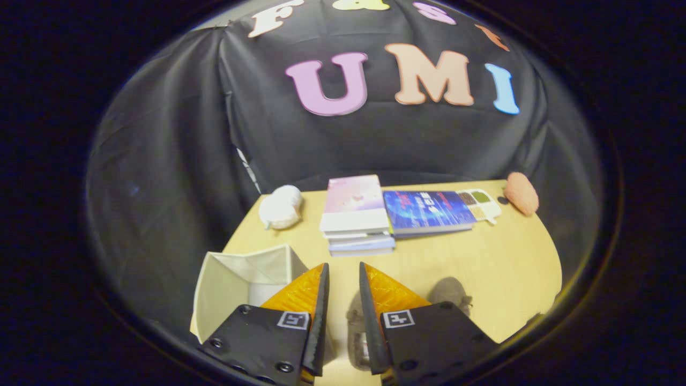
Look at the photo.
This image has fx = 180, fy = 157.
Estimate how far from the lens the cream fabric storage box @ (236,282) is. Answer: 33.2cm
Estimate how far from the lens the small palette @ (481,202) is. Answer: 52.4cm
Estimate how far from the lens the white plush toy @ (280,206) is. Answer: 52.9cm
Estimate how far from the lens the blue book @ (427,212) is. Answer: 47.3cm
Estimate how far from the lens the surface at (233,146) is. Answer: 69.3cm
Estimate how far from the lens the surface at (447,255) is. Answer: 39.9cm
